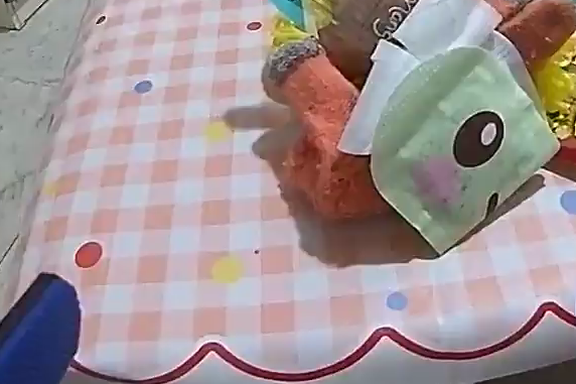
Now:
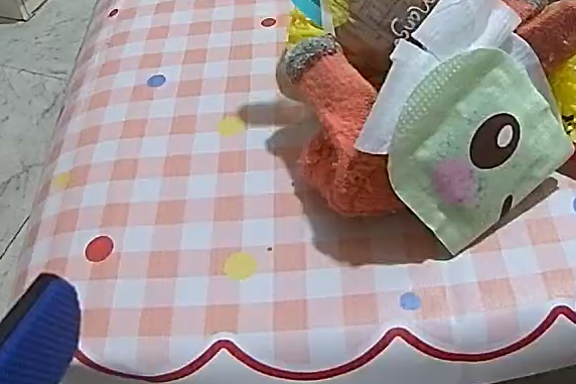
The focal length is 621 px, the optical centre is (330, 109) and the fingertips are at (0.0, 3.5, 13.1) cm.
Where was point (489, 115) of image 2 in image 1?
[472, 113]
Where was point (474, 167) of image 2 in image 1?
[458, 166]
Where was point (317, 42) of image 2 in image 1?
[300, 45]
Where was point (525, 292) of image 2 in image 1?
[512, 290]
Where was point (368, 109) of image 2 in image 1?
[350, 110]
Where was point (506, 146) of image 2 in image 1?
[489, 144]
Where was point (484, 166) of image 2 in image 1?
[469, 165]
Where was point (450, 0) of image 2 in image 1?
[430, 0]
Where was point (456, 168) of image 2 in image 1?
[440, 167]
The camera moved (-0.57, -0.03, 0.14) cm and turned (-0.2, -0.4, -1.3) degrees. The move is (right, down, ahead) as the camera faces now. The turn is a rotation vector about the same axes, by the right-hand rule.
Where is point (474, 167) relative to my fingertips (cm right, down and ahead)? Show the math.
Same point in image 1: (458, 166)
Lens distortion: too large to triangulate
Depth ≈ 25.4 cm
Right of the camera = (x - centre x) × depth / focal length = (474 - 330) × 25.4 / 621 = 5.9 cm
Down from the camera = (y - centre y) × depth / focal length = (167 - 109) × 25.4 / 621 = 2.4 cm
From the fingertips = (right, down, depth) - fingertips = (5.9, 2.4, 25.4) - (0.0, 3.5, 13.1) = (5.9, -1.1, 12.3) cm
Between the fingers? no
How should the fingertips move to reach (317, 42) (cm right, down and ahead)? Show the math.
Same point in image 1: (300, 45)
Lens distortion: too large to triangulate
Depth ≈ 29.3 cm
Right of the camera = (x - centre x) × depth / focal length = (317 - 330) × 29.3 / 621 = -0.6 cm
Down from the camera = (y - centre y) × depth / focal length = (42 - 109) × 29.3 / 621 = -3.2 cm
From the fingertips = (right, down, depth) - fingertips = (-0.6, -3.2, 29.3) - (0.0, 3.5, 13.1) = (-0.6, -6.7, 16.2) cm
Between the fingers? no
